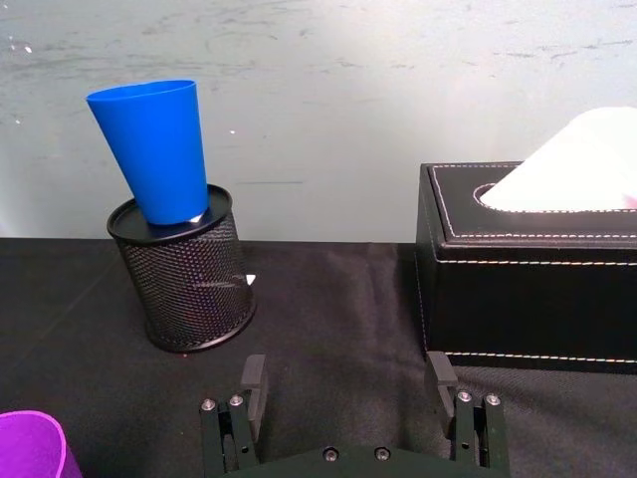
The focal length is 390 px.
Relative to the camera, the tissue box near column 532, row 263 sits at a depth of 21 cm.
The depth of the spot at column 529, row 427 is 22 cm.
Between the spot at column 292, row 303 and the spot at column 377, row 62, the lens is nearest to the spot at column 292, row 303.
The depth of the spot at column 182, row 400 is 25 cm.
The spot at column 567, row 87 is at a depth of 52 cm.
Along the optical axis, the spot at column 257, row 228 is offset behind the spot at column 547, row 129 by 18 cm.
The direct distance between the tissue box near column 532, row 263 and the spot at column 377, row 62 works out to 42 cm.
